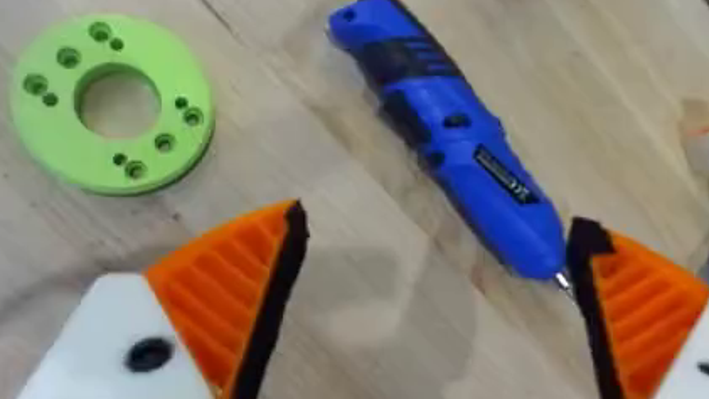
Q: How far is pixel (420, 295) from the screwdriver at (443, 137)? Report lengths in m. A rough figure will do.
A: approximately 0.10 meters
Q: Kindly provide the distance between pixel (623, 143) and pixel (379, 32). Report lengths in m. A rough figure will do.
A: approximately 0.21 meters
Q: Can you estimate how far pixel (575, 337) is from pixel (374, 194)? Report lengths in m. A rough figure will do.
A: approximately 0.17 meters
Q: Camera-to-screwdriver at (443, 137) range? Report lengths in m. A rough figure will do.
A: approximately 0.35 meters
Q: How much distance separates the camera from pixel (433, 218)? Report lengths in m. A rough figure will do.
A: approximately 0.38 meters
